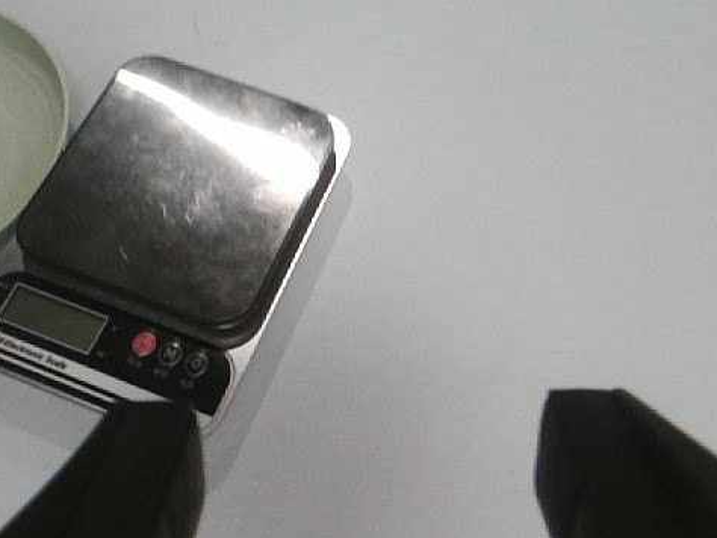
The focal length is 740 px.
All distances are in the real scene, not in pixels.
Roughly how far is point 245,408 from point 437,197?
16.8cm

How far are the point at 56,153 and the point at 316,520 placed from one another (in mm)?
246

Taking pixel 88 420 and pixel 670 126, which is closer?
pixel 88 420

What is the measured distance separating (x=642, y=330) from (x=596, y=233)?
6.3 centimetres

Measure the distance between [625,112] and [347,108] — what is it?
17.9 cm

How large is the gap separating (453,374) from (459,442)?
36 mm

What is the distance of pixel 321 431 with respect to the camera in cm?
38.6

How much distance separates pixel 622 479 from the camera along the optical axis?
0.093 meters

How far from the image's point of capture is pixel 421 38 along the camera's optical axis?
50.5 cm

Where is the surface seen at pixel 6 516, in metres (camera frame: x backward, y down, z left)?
(-0.365, 0.119, 0.170)

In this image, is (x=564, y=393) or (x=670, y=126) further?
(x=670, y=126)

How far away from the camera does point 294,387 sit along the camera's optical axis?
39.5cm

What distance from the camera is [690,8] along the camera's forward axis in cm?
52.1

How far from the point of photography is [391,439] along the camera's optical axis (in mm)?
385

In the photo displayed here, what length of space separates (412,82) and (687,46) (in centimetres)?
19.1

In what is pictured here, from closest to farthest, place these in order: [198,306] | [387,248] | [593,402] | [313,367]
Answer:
[593,402], [198,306], [313,367], [387,248]

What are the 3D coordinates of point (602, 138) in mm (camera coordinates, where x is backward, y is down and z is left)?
(-471, -83, -154)

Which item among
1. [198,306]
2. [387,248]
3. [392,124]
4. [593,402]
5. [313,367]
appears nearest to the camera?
[593,402]

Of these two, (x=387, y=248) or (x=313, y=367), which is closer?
(x=313, y=367)

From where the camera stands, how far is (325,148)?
1.364ft

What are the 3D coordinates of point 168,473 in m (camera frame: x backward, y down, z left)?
(-0.094, 0.026, 0.024)

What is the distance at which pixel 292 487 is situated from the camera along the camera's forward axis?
373 mm

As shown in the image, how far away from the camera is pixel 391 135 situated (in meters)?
0.468
